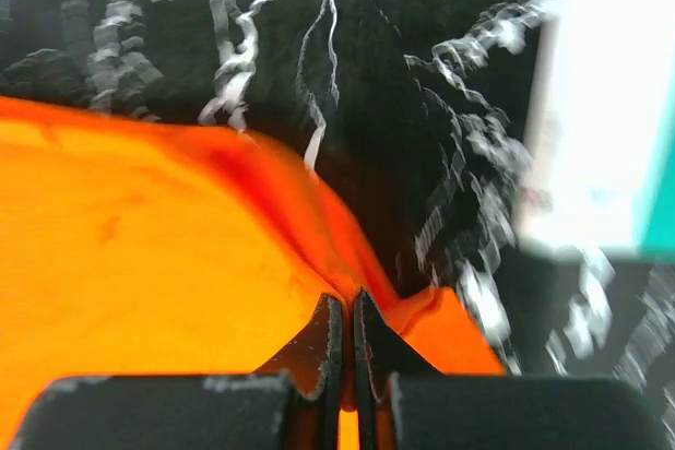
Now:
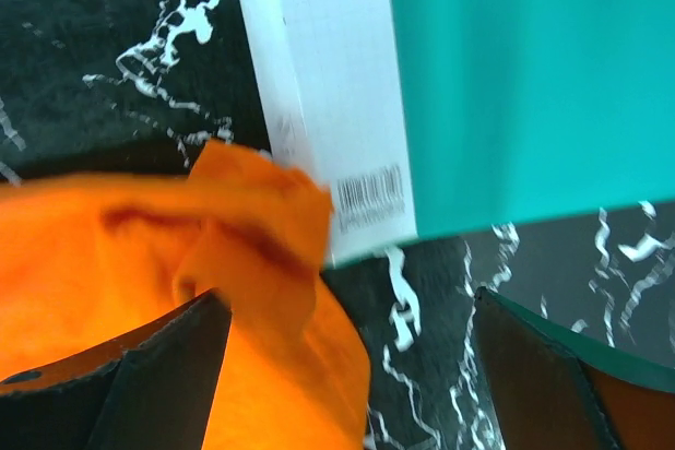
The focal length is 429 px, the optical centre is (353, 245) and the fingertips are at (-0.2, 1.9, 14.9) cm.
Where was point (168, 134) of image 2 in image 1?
[448, 110]
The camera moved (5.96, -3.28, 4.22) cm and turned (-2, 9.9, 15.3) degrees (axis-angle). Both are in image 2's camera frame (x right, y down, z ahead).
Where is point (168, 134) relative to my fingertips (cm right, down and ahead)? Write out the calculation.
In image 1: (448, 110)
Lens distortion: small
With the camera's turn undone = (448, 110) rotated by (2, -9.9, -15.3) degrees = (333, 85)
Shift in x = 333 - 168 = 165 px
Pixels from centre = 333 - 353 = -20 px
Depth = (focal length * move right - pixels from centre * move ahead) / shift = (429 * 5.96 - (-20) * 4.22) / 165 = (2556.84 - (-84.4)) / 165 = 2641.24 / 165 = 16.0 cm
Right of the camera = (x - centre x) * depth / focal length = (168 - 353) * 16.0 / 429 = -6.9 cm
Down from the camera = (y - centre y) * depth / focal length = (134 - 245) * 16.0 / 429 = -4.1 cm
From the fingertips = (right, down, depth) - fingertips = (-6.9, -4.1, 16.0) - (-0.2, 1.9, 14.9) = (-6.7, -6.0, 1.1) cm
If I closed now, would that point be between the fingertips? no
